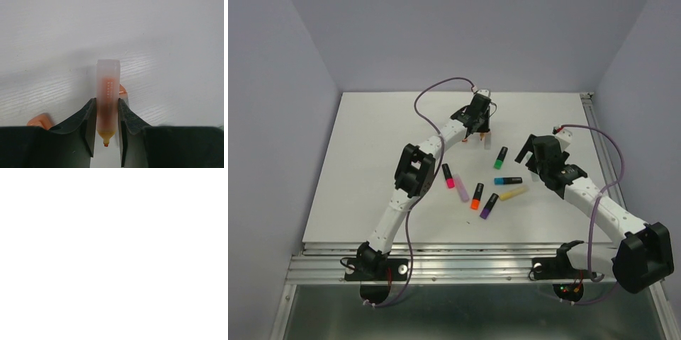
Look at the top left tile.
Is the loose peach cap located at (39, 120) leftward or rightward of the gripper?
Pretty sure it's left.

